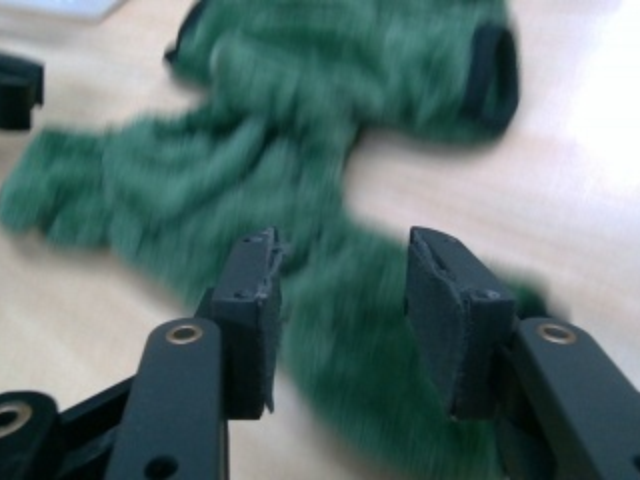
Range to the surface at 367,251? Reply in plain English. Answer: Looks like 14.9 centimeters.
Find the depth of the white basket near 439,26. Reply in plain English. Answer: I don't see a white basket.
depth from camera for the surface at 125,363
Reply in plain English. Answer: 15.5 centimeters.
